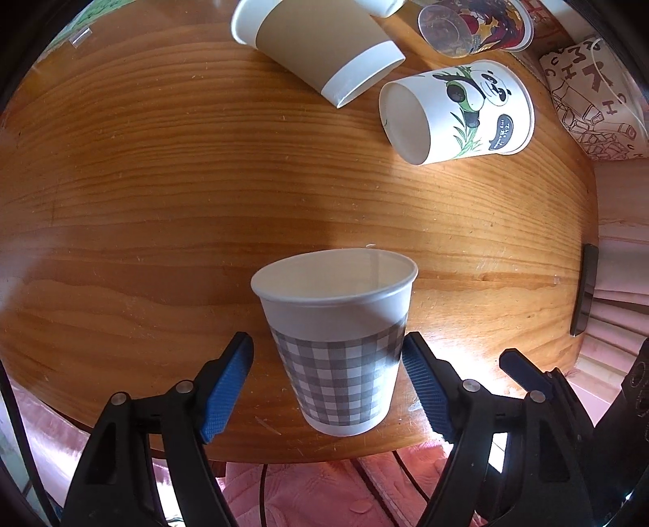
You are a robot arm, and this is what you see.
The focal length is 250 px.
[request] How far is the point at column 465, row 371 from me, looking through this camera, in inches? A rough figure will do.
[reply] Its depth is about 7 inches.
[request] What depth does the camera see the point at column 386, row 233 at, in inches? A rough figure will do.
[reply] About 6 inches.
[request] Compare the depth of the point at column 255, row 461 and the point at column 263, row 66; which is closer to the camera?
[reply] It's the point at column 263, row 66.
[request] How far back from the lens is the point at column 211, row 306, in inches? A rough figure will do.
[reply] It's 5 inches away.
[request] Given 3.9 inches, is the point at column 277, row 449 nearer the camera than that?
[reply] No
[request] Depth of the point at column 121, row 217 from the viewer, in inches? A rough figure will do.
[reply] It's about 4 inches away.
